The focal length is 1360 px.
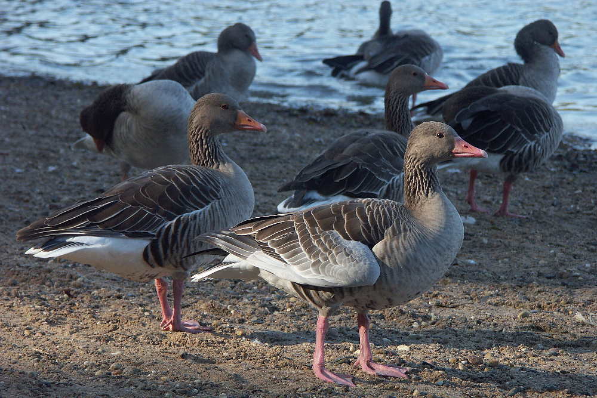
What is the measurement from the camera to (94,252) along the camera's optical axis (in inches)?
368

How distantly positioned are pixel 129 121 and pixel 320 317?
289 inches

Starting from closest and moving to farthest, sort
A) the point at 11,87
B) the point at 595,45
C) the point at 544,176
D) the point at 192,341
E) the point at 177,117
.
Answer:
1. the point at 192,341
2. the point at 177,117
3. the point at 544,176
4. the point at 11,87
5. the point at 595,45

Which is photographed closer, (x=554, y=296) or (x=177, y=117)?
(x=554, y=296)

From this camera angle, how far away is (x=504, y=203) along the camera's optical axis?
643 inches

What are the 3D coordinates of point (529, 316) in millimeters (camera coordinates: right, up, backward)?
(1845, -941, -10883)

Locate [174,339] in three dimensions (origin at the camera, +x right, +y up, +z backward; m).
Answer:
(-0.89, -1.02, -9.83)

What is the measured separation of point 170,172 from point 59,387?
9.21ft

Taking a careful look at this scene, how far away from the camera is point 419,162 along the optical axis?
948 centimetres

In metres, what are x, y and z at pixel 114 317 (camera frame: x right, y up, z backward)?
(-1.40, -0.90, -10.37)

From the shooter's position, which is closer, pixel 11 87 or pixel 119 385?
pixel 119 385

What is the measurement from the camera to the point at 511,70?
20844mm

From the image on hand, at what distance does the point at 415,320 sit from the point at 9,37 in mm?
27872

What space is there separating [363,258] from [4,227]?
252 inches

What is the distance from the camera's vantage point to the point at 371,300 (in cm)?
866

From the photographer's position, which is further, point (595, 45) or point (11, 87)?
point (595, 45)

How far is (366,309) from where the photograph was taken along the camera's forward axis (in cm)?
900

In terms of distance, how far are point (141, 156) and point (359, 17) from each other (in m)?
27.7

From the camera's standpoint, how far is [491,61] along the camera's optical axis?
105 feet

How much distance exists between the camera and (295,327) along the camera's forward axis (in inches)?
415

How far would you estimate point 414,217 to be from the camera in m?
9.09

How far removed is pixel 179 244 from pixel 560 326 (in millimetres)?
3008

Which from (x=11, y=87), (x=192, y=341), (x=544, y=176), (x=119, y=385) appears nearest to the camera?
(x=119, y=385)
